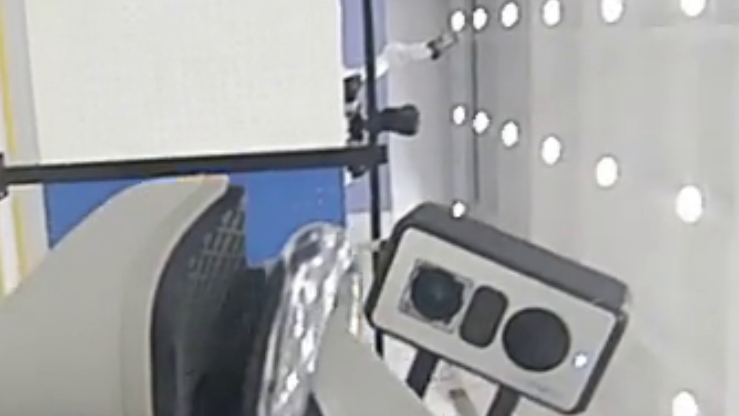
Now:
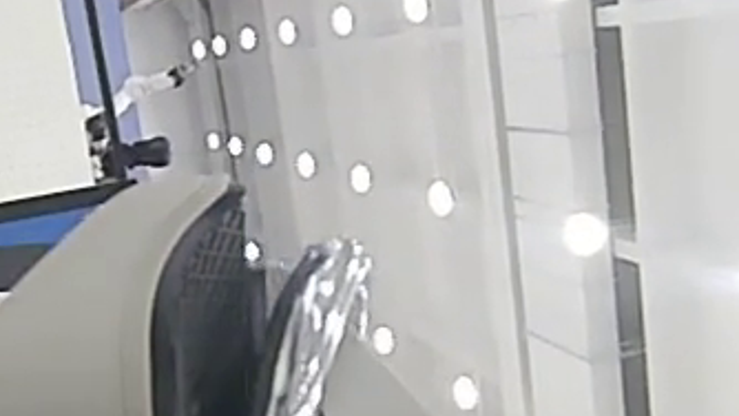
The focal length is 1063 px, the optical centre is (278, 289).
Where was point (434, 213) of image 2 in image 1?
[681, 219]
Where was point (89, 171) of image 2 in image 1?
[340, 132]
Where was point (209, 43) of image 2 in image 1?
[468, 15]
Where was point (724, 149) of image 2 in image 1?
out of view
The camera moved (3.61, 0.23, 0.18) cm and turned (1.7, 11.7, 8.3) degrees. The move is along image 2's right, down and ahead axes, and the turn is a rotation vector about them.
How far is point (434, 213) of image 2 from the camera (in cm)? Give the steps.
Same point in image 1: (681, 219)
Lens distortion: small
Without the rotation = (681, 219) rotated by (-1.7, -11.7, -8.3) degrees = (437, 214)
Disparity in x = 437 − 434 = 3 px, too small to triangulate
Depth by eye ≈ 714.8 cm
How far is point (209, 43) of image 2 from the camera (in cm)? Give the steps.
Same point in image 1: (468, 15)
Lens distortion: small
Without the rotation = (468, 15) rotated by (-1.7, -11.7, -8.3) degrees = (211, 43)
Disparity in x = 211 − 209 = 2 px, too small to triangulate
Depth by eye ≈ 787.4 cm
